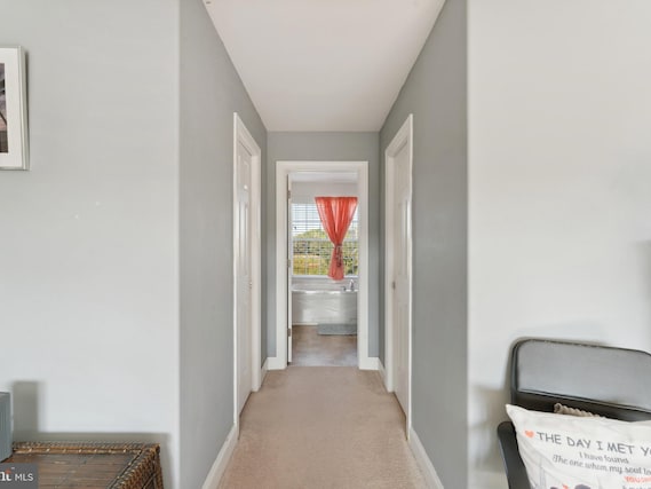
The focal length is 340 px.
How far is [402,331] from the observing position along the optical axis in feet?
8.93

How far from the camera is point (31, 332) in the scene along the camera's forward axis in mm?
1338

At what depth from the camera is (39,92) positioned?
1.32 m

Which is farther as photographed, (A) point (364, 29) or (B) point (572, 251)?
(A) point (364, 29)

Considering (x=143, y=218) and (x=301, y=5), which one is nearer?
(x=143, y=218)

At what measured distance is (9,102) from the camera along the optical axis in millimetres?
1285

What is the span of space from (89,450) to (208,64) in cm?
174

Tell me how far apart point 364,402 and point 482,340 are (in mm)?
1711

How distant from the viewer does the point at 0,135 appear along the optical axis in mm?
1292

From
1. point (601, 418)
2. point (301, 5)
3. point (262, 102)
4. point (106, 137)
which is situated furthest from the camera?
point (262, 102)

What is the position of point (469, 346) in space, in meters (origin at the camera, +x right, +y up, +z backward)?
(0.58, -0.41, -1.35)

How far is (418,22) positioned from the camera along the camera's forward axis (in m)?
1.76

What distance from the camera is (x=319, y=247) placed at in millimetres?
6160

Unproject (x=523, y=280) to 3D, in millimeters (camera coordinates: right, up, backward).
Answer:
(794, -142, -1349)

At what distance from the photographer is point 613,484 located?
91cm

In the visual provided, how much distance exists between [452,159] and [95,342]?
1.69 m

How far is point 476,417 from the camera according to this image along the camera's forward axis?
1351mm

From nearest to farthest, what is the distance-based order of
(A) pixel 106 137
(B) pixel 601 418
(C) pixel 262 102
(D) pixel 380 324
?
1. (B) pixel 601 418
2. (A) pixel 106 137
3. (C) pixel 262 102
4. (D) pixel 380 324

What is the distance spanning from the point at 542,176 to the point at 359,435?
1.94 meters

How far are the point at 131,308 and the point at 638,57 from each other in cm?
226

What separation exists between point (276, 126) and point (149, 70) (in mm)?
2069

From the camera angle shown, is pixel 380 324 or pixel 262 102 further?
pixel 380 324

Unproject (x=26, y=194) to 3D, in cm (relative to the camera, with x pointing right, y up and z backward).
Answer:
(-119, 20, -133)
